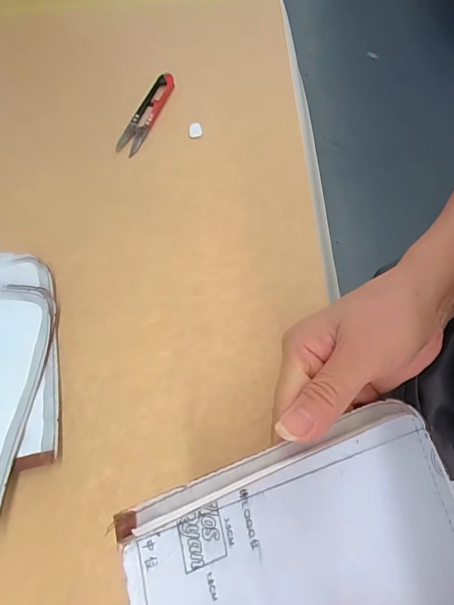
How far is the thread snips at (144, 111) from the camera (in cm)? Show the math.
Edges: (167, 72), (119, 152)
Actual size ≈ 9.8 cm
Size in pixels = √((167 − 119)² + (152 − 72)²) = 93 px
Focal length ≈ 390 px
Distance from the camera = focal length × actual size / size in pixels = 390 × 9.8 / 93 = 41.1 cm
